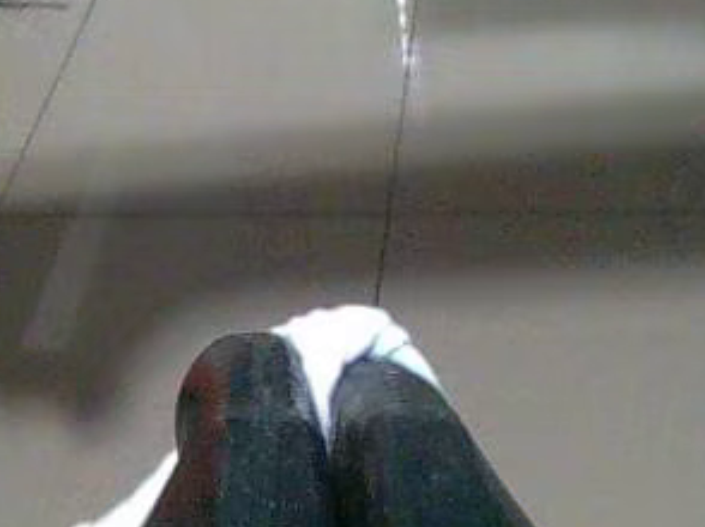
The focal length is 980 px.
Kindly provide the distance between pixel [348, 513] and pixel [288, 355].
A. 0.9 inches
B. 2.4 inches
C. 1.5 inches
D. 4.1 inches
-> A
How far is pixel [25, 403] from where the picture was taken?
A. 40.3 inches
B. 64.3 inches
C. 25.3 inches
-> A
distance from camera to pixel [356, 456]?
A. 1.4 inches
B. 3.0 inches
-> B
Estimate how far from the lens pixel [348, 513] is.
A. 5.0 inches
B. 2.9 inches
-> B
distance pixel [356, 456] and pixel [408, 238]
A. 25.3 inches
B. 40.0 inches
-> B
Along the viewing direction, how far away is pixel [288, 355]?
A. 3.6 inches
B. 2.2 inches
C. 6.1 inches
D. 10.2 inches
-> A
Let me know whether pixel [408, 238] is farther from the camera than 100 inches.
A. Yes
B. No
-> B
